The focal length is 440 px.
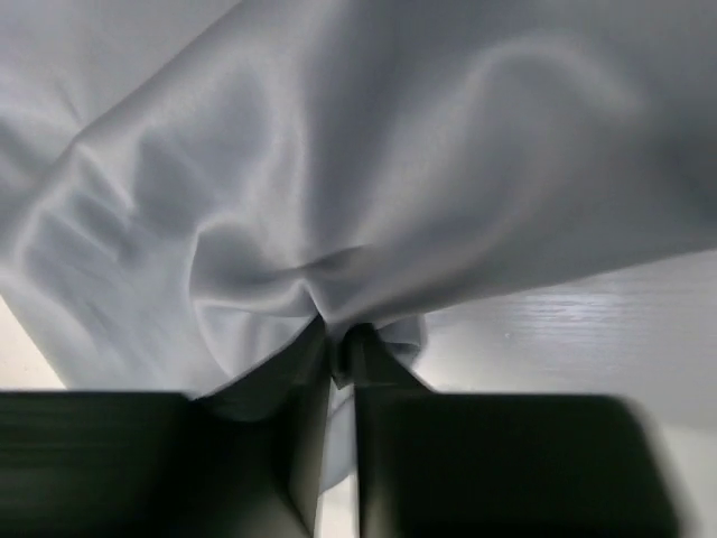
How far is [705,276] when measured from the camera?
124mm

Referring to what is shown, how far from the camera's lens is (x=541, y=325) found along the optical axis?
152mm

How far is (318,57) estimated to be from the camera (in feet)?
0.451

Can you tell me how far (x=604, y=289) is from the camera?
0.455 ft

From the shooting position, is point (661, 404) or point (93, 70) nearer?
point (661, 404)

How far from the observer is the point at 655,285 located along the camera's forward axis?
0.131 meters

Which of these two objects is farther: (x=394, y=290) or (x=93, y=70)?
(x=93, y=70)

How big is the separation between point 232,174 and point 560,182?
0.402 feet

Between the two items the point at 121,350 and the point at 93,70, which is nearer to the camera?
the point at 93,70

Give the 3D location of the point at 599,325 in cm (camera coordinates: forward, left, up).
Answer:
(14.3, -7.9, -1.7)

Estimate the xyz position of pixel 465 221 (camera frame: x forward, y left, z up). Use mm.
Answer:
(143, -35, 17)

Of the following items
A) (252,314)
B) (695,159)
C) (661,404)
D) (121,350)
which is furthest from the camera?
(121,350)

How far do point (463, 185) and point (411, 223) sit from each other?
0.86 inches

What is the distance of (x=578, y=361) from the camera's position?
0.151m

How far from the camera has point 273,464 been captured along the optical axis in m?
0.053

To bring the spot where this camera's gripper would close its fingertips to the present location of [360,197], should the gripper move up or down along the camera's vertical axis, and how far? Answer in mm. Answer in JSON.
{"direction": "up", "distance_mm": 43}

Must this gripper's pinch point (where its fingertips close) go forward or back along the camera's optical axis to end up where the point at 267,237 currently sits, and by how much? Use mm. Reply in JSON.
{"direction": "forward", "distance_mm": 32}

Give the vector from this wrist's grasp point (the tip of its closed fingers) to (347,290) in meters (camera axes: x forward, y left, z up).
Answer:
(0.009, -0.002, 0.010)

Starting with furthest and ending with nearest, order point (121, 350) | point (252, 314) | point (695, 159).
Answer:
point (121, 350)
point (252, 314)
point (695, 159)

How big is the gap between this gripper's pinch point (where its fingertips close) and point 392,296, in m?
0.021

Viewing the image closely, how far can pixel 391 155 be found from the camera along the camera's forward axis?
147mm

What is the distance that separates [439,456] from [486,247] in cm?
11.9

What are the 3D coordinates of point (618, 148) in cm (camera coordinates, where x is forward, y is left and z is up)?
(11.9, -7.1, 3.4)

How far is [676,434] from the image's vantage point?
0.477 ft

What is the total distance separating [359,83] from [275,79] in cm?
3.0

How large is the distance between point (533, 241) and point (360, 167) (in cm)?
6.2

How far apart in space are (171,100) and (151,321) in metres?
0.134
